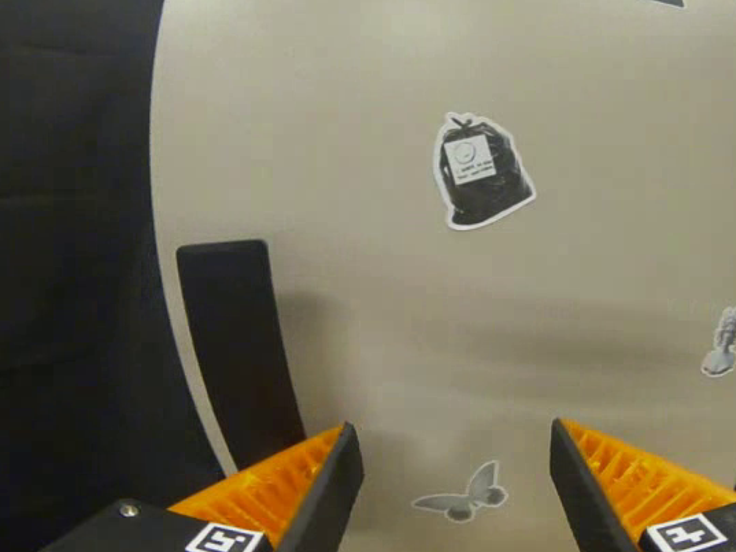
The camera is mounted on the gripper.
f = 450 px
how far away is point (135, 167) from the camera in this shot 103.3 centimetres
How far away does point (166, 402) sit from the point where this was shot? 100.6 centimetres
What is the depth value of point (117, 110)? 97.4 centimetres
